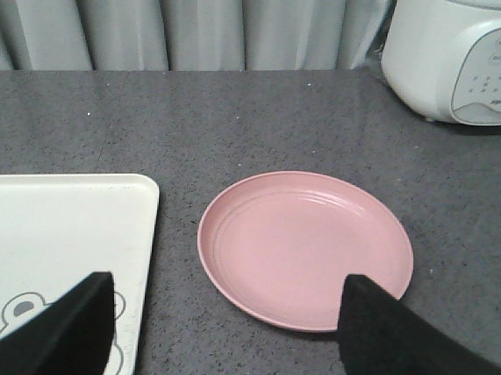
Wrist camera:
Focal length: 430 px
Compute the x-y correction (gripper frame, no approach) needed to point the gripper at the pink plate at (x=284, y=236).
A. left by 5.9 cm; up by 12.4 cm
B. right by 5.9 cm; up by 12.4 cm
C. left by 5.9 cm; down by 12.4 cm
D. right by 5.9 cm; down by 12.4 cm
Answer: D
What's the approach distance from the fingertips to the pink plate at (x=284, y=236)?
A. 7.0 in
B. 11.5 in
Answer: B
